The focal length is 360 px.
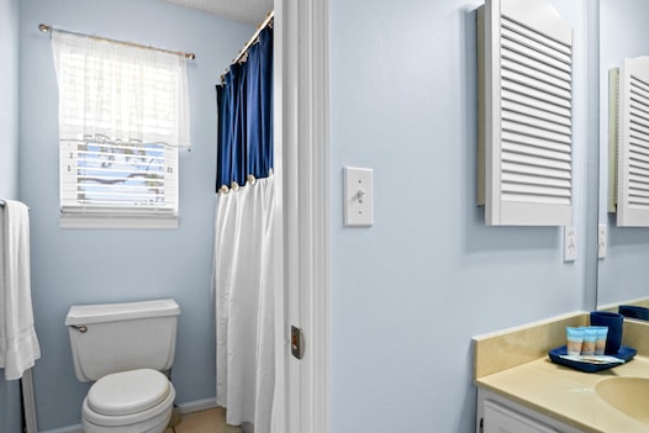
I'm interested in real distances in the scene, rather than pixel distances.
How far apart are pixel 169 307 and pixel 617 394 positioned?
1.92 meters

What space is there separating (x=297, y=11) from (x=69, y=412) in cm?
235

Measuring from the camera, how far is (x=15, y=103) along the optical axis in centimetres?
174

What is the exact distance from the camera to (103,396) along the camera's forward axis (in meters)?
1.52

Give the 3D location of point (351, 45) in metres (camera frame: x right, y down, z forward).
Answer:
(0.06, -0.38, 0.83)

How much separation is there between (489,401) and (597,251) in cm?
75

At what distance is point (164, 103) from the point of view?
2175mm

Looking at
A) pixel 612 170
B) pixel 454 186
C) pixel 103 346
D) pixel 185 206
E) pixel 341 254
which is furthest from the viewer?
pixel 185 206

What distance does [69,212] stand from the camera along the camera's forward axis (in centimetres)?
193

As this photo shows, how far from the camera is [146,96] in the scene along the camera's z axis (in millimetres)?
2112

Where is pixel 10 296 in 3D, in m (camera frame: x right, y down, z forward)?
(-1.21, 0.31, 1.32)

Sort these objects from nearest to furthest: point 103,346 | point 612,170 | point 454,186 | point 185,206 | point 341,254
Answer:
point 341,254 → point 454,186 → point 612,170 → point 103,346 → point 185,206

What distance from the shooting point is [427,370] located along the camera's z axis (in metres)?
0.95

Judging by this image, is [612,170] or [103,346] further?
[103,346]

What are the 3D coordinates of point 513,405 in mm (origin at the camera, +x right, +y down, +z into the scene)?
(485, 487, 956)

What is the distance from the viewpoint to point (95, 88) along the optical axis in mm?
1968

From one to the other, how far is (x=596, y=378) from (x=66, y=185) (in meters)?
2.44

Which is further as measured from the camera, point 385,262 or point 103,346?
point 103,346

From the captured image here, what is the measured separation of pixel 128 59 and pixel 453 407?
91.0 inches

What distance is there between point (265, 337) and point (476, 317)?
3.08 ft

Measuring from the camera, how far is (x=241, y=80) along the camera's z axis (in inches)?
79.0

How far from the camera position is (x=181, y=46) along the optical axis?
223 cm

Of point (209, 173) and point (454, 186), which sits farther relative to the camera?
point (209, 173)
